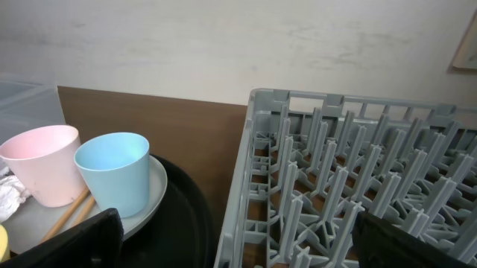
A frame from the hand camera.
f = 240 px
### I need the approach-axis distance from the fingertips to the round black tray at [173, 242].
122 millimeters

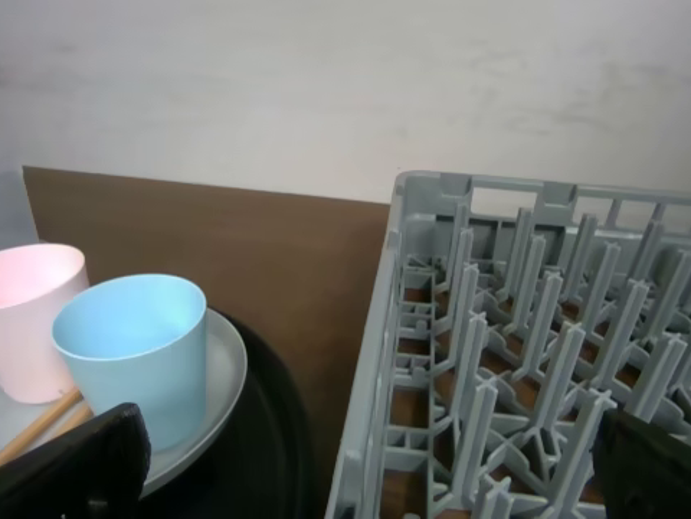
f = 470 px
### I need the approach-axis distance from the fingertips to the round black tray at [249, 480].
115 millimeters

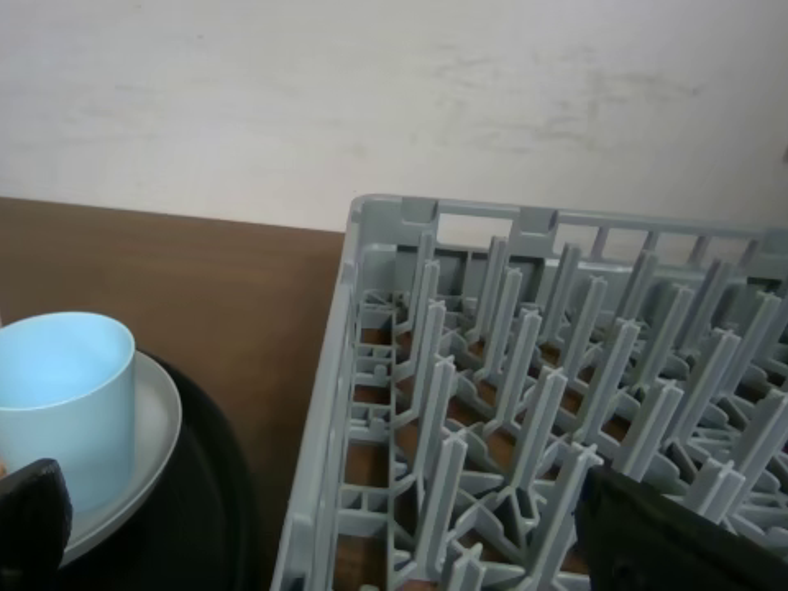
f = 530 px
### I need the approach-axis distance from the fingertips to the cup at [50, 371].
168 millimeters

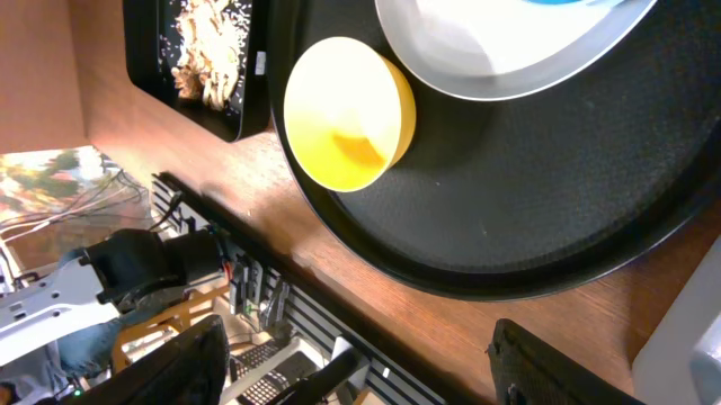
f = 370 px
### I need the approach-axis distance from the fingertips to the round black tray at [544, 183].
164 millimeters

